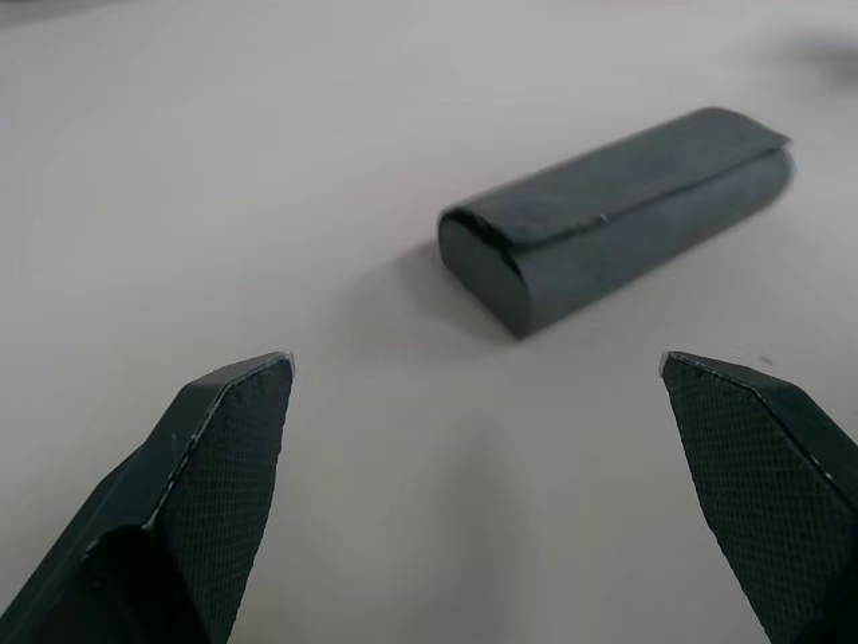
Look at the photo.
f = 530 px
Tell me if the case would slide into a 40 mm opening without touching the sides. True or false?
False

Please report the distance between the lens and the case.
191 mm

